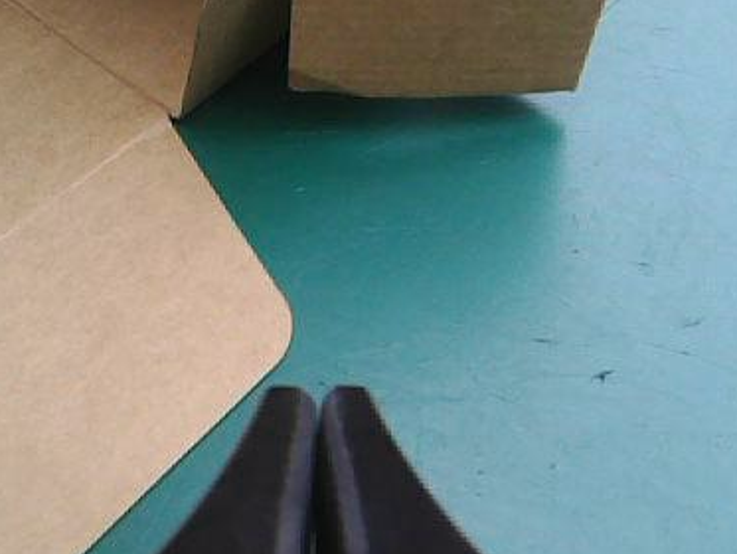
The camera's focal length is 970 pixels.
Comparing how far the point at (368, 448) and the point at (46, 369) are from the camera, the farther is the point at (46, 369).
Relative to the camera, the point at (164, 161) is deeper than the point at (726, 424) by 4.4cm.
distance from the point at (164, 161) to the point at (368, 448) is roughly 24.2cm
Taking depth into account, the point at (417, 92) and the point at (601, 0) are 6.5cm apart.
